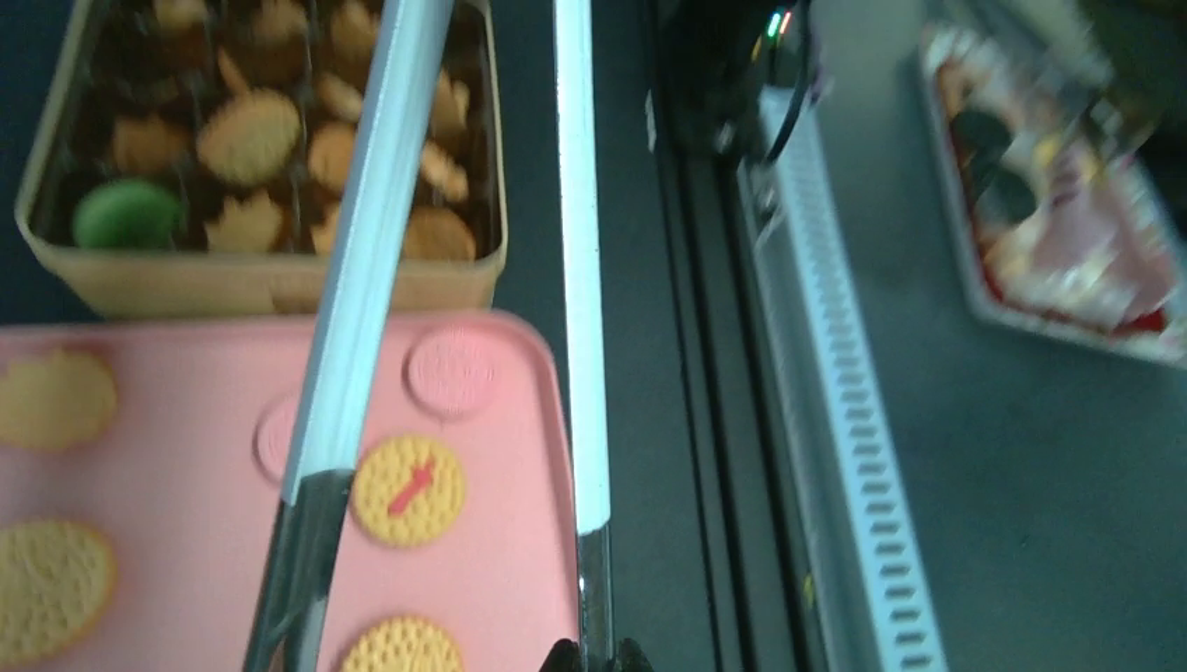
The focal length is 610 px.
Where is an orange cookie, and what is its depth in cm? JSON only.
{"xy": [406, 644], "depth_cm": 24.0}
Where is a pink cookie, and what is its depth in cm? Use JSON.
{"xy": [451, 370], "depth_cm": 29.4}
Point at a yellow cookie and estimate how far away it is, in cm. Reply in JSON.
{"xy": [409, 479], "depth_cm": 26.8}
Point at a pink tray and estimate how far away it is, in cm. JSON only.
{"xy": [171, 486], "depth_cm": 24.5}
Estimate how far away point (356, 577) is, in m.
0.251
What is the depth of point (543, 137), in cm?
37.7
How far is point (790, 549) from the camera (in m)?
0.314
